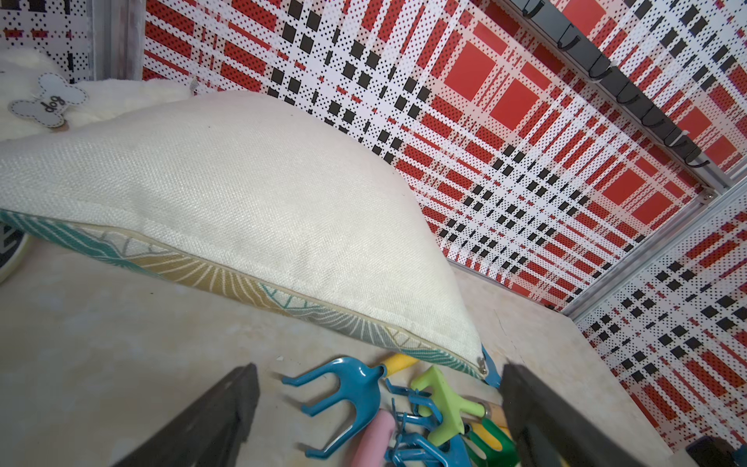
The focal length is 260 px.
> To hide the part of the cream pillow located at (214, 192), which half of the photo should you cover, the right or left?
Left.
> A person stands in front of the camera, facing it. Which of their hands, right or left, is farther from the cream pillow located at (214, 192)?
Left.
